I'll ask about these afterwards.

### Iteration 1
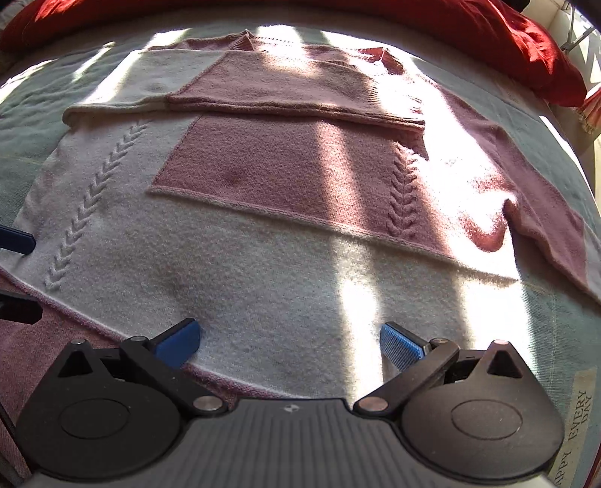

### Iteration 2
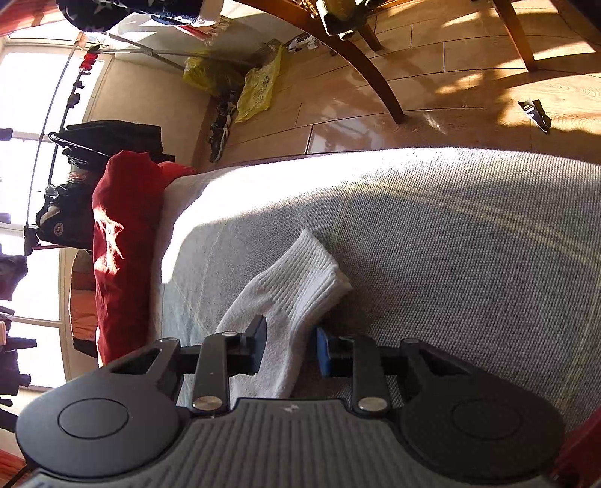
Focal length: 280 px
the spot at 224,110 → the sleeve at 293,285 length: 76.2 in
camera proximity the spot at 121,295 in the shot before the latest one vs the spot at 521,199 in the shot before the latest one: the spot at 121,295 in the shot before the latest one
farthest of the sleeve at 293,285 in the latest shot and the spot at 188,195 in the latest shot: the spot at 188,195 in the latest shot
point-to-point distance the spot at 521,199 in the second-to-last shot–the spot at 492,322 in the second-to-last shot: 5.4 in
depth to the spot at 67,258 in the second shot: 70.0 in
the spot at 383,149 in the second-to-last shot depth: 8.1 in
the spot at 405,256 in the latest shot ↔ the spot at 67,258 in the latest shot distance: 99.4 in
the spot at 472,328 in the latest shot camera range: 3.6 in
